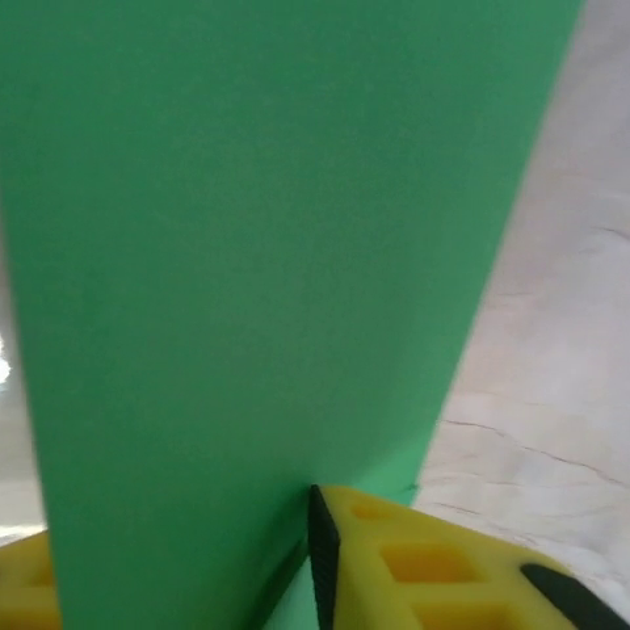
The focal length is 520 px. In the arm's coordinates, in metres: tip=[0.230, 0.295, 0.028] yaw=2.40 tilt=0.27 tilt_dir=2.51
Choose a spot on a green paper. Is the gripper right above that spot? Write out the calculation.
Green paper: pixel (256, 193)
Going straight down, the gripper lands at: (253, 511)
Gap right in the picture ≈ 0.002 m
Gap up in the picture ≈ 0.055 m
Picture right, in the arm's axes = (cos(yaw), sin(yaw)) = (cos(2.40), sin(2.40)) = (-0.737, 0.675)
Picture up, in the arm's axes = (-sin(yaw), cos(yaw)) = (-0.675, -0.737)
Move = gap right × picture right + gap up × picture up = 0.002 × (-0.737, 0.675) + 0.055 × (-0.675, -0.737) = (-0.039, -0.039) m
Target = tip + move = (0.230, 0.295) + (-0.039, -0.039) = (0.191, 0.256) m
Distance to move = √((-0.039)² + (-0.039)²) = 0.055 m
Lined up (within 0.02 m)? 0.055 ≥ 0.02, so no
